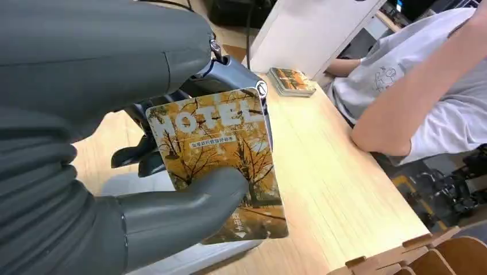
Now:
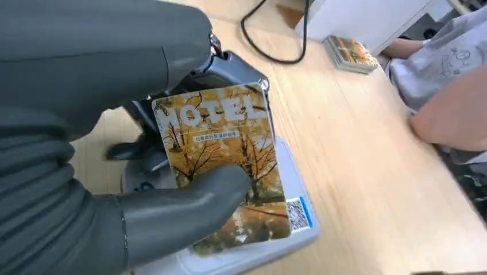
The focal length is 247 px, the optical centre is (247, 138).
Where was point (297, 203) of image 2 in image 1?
hidden
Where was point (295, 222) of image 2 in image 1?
hidden
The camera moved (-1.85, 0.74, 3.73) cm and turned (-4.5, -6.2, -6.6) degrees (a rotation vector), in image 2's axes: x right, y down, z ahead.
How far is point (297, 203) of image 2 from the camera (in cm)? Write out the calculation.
Same point in image 1: hidden, so can't triangulate
Estimated depth ~ 16.0 cm
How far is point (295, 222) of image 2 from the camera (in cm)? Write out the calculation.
Same point in image 1: hidden, so can't triangulate
Estimated depth ~ 15.2 cm
